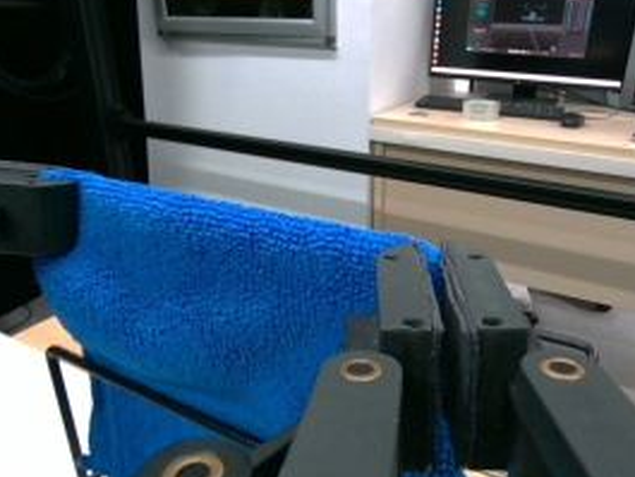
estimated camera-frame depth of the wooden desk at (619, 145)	113.0 centimeters.
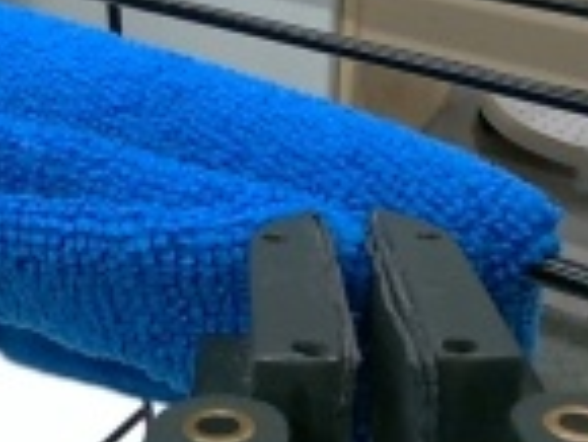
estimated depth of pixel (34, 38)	16.5 centimeters.
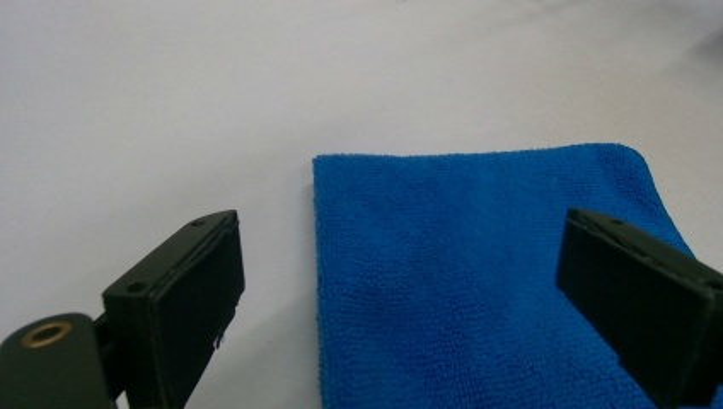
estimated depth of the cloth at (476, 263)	14.5 centimeters.
